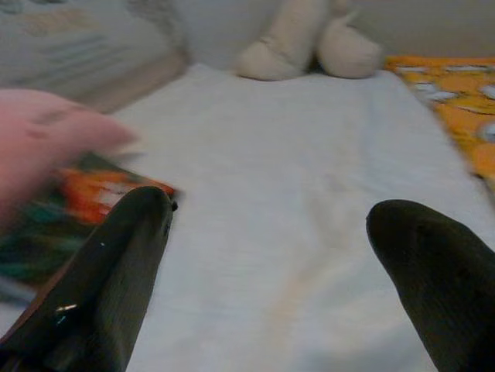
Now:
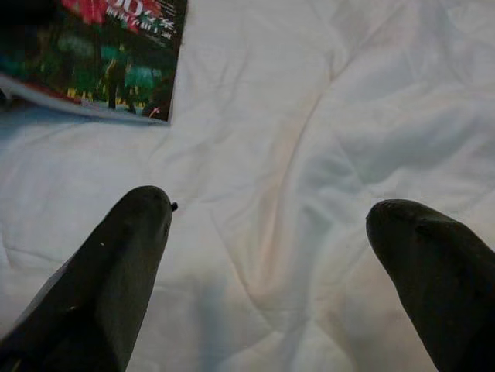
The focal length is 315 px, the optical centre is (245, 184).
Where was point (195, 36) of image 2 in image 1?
[194, 229]
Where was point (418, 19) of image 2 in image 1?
hidden
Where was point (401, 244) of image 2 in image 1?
on the gripper
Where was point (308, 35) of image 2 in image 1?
[287, 233]
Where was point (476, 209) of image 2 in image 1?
out of view
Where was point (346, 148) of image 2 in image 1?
[320, 361]
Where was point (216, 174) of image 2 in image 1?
out of view
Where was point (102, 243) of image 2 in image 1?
on the gripper
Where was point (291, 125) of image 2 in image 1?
[274, 329]
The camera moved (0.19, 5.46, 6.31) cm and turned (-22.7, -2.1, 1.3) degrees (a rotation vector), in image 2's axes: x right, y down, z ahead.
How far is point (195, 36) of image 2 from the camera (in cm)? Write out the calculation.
In image 1: (194, 229)
Lens distortion: small
Without the rotation = (194, 229) rotated by (22.7, 2.1, -1.3) degrees = (205, 103)
Disparity in y = 103 - 36 = 67 px
Pixels from centre = 103 - 184 = -81 px
Depth = (focal length * move down - pixels from centre * move ahead) / disparity = (315 * 5.46 - (-81) * 6.31) / 67 = (1719.9 - (-511.11)) / 67 = 2231.01 / 67 = 33.3 cm
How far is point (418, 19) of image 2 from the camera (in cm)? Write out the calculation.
In image 1: hidden, so can't triangulate
Depth by eye ≈ 29.5 cm
